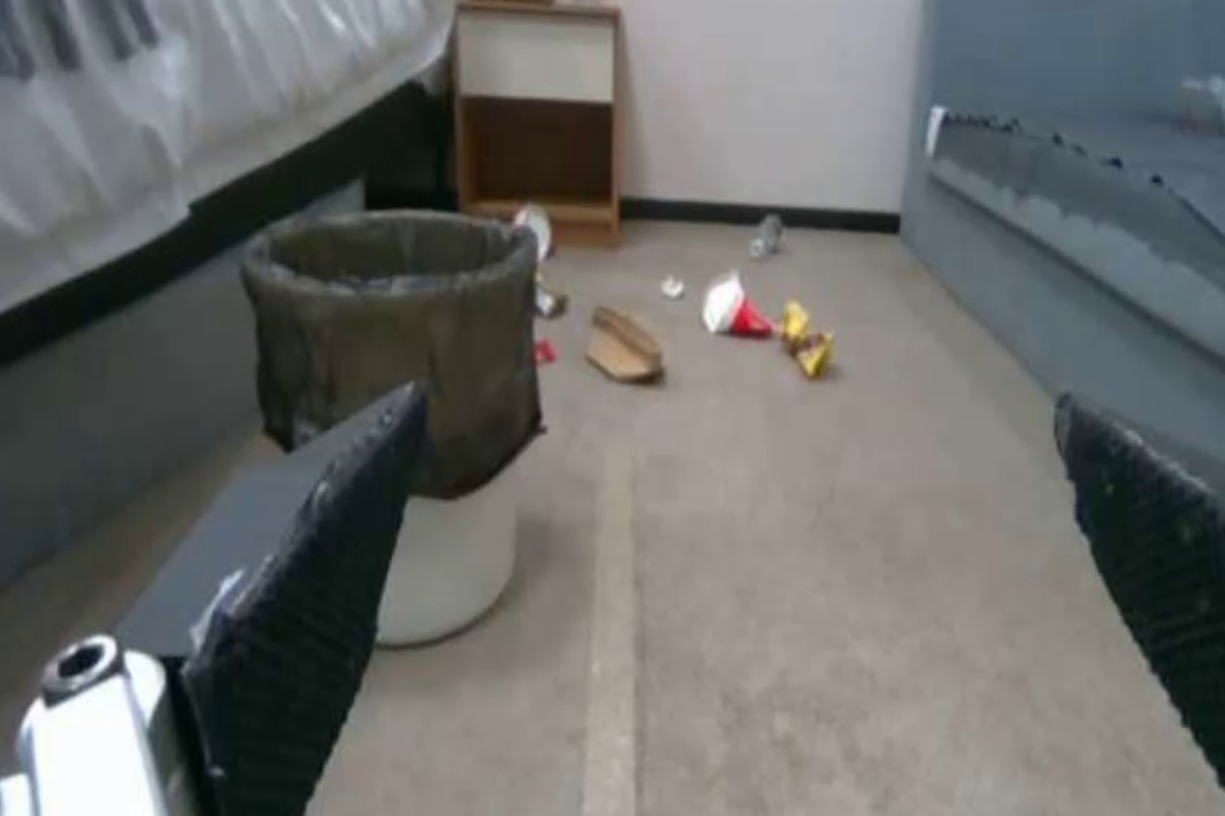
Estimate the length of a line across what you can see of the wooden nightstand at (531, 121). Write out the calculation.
Physical size ≈ 39.6 cm
Edges: (455, 121), (618, 122)
Apparent size = √((618 − 455)² + (122 − 121)²) = 163 px
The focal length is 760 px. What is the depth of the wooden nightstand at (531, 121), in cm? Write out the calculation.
Distance = focal length × physical size ÷ apparent size = 760 × 39.6 ÷ 163 = 184.6 cm
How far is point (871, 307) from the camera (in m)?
1.565
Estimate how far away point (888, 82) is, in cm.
200.6
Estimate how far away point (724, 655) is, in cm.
68.4
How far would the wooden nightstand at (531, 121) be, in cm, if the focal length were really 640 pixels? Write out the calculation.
Distance = focal length × physical size ÷ apparent size = 640 × 39.6 ÷ 163 = 155.5 cm
